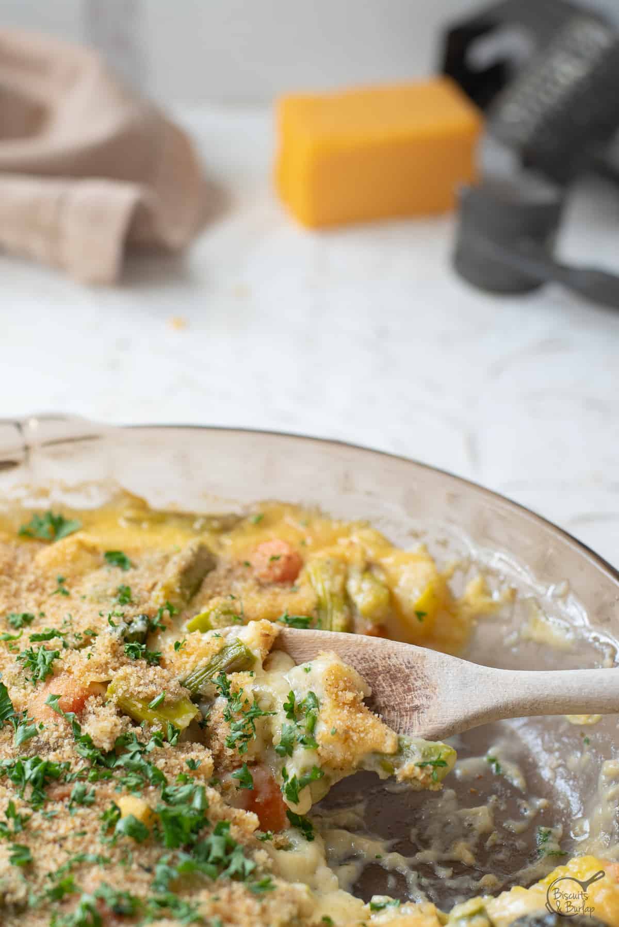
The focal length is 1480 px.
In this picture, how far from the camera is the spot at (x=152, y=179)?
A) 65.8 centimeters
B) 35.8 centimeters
A
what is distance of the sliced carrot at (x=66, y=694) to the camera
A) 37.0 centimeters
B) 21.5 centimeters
A
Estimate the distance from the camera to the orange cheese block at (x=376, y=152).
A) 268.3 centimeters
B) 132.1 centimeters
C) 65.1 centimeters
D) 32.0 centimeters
C
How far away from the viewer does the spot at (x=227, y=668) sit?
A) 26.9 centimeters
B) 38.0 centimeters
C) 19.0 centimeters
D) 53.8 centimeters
B
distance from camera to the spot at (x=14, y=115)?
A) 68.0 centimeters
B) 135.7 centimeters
A
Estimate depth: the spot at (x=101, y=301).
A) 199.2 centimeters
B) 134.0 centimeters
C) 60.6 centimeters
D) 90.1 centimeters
C
